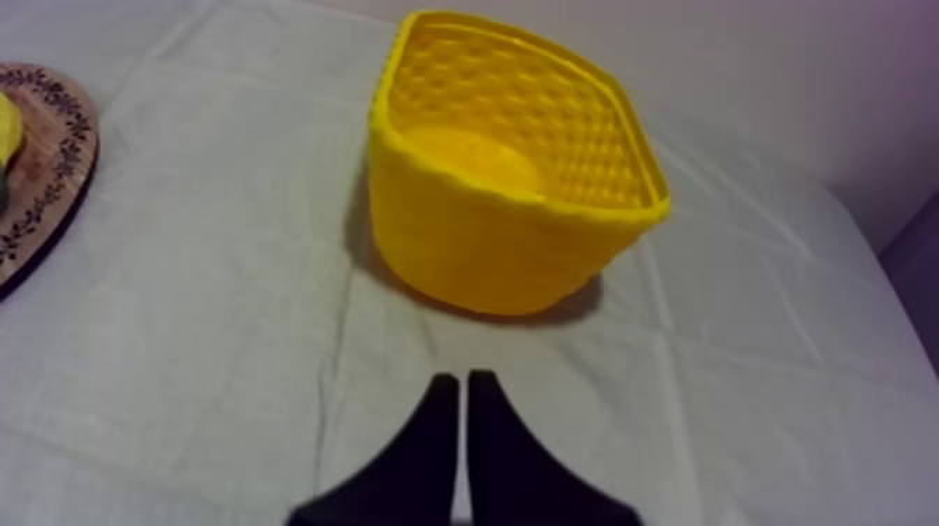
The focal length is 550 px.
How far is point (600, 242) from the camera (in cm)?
27.2
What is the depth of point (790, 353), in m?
0.408
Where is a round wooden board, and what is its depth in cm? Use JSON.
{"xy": [51, 168], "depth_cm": 26.5}
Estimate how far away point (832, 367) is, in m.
0.417
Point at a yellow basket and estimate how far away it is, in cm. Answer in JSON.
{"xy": [467, 203], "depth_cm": 24.6}
